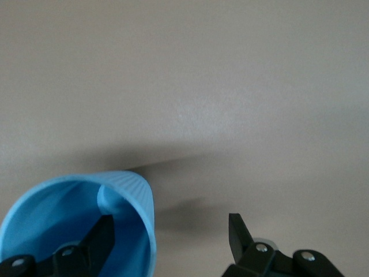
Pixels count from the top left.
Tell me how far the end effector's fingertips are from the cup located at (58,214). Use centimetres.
8.3 cm
